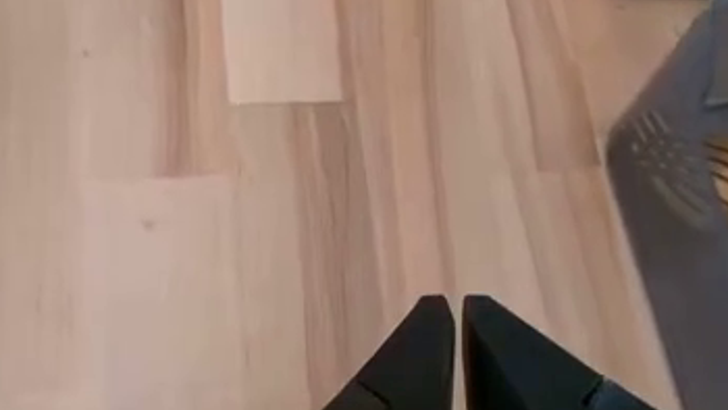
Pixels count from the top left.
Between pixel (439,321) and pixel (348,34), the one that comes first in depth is pixel (439,321).
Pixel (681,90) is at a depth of 8.1in.
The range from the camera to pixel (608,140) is 10.2in.
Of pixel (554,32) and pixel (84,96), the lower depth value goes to pixel (84,96).
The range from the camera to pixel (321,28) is 10.0in.
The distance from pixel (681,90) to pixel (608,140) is 2.1in.
